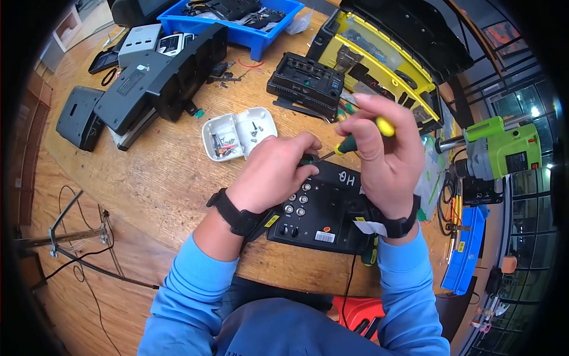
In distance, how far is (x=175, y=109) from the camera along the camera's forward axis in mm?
257

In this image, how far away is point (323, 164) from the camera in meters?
0.299

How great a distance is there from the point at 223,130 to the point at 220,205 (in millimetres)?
152

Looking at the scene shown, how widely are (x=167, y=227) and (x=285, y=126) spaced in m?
0.282

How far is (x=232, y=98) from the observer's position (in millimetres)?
310

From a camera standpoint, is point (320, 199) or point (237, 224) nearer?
point (237, 224)

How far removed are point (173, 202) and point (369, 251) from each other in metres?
0.374

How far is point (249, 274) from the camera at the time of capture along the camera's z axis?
28.9 centimetres

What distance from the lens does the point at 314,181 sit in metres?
0.295

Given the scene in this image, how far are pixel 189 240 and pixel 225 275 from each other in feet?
0.233

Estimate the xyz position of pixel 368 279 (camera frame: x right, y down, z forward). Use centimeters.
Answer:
(18.1, 21.0, 33.6)

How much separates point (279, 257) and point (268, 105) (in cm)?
28.4

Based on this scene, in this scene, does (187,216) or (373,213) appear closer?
(373,213)

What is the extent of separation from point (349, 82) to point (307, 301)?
634 mm

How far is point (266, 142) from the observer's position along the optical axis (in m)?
0.233

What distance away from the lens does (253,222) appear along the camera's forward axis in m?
0.215

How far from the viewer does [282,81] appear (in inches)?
11.74

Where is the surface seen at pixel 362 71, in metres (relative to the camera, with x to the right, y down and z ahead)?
(0.155, -0.232, 0.298)

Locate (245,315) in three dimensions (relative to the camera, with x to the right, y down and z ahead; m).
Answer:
(-0.085, 0.269, 0.297)

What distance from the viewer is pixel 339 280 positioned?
328 mm
